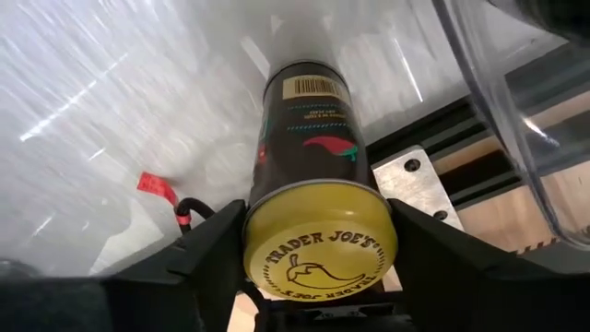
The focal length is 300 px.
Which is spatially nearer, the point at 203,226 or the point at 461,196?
the point at 203,226

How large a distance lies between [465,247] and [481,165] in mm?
170

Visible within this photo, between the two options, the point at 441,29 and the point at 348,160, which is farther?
the point at 441,29

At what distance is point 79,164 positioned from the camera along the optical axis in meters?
0.214

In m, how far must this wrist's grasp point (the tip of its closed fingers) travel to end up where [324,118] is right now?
0.037

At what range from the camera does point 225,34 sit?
0.521 ft

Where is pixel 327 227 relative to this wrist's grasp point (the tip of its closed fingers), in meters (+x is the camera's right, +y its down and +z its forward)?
(-0.002, -0.002, -0.028)

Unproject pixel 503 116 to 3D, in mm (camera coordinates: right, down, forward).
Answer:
(135, -31, 191)

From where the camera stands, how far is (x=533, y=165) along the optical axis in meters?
0.216

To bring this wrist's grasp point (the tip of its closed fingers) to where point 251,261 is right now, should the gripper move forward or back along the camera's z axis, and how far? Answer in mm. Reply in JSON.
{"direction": "back", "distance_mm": 22}

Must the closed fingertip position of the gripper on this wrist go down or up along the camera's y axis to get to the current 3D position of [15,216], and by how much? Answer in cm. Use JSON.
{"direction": "down", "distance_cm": 2.4}

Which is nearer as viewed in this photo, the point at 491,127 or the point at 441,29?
the point at 441,29

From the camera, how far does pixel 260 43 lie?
0.162m

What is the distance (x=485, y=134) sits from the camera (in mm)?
186

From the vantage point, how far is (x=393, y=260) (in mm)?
92

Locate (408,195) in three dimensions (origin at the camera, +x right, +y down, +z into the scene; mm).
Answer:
(82, 22, 213)

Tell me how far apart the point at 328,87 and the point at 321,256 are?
0.270 feet

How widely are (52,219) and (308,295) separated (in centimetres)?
26.0

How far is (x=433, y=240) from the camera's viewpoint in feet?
0.242

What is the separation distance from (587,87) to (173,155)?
0.876 ft

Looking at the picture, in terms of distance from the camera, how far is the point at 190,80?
174mm

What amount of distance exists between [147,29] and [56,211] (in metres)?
0.185

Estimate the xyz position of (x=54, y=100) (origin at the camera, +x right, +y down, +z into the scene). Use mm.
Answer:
(-147, -40, 181)

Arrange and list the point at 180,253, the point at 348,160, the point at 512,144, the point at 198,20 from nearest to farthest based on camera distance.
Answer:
the point at 180,253
the point at 348,160
the point at 198,20
the point at 512,144

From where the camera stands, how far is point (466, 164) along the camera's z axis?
8.22 inches

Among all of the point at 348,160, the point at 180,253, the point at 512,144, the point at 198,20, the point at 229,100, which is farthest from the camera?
the point at 512,144

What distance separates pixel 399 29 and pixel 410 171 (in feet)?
0.293
